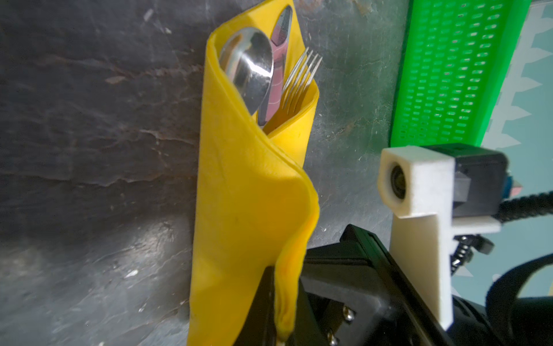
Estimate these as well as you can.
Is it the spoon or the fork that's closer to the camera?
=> spoon
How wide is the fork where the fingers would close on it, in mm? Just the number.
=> 17
